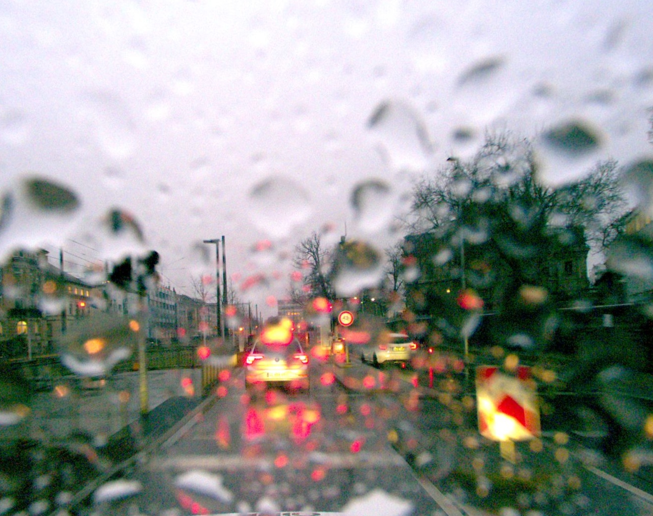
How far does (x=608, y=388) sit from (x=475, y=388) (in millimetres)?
1244

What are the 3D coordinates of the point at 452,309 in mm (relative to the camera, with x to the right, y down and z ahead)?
(1387, 585, 5556)

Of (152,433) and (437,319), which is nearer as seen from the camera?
(437,319)

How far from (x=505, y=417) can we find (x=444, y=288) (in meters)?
1.52

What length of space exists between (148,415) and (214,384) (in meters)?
4.82

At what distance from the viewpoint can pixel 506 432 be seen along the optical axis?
515 cm

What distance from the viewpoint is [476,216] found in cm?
537

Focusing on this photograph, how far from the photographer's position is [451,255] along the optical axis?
5.71 metres

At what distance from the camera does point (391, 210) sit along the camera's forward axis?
5.77 m

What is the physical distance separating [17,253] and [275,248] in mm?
62386

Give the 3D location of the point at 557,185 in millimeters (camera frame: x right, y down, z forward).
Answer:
(2347, -704, 5445)

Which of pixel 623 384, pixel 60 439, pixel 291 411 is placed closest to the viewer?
pixel 623 384

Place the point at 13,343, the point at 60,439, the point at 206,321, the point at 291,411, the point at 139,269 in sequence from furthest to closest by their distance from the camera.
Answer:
the point at 13,343 > the point at 206,321 > the point at 291,411 > the point at 139,269 > the point at 60,439

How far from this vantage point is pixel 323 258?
63.3 ft

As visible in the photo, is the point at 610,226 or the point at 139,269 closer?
the point at 610,226

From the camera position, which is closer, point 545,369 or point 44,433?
point 545,369

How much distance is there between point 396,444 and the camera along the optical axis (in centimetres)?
530

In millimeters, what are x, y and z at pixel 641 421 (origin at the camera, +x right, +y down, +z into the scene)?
(3023, 1581, 4843)

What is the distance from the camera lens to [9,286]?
6324 centimetres

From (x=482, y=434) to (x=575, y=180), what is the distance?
2709 millimetres

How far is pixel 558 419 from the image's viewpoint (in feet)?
16.8

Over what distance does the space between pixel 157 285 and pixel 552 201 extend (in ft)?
21.3

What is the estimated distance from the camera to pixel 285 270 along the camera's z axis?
1912 centimetres
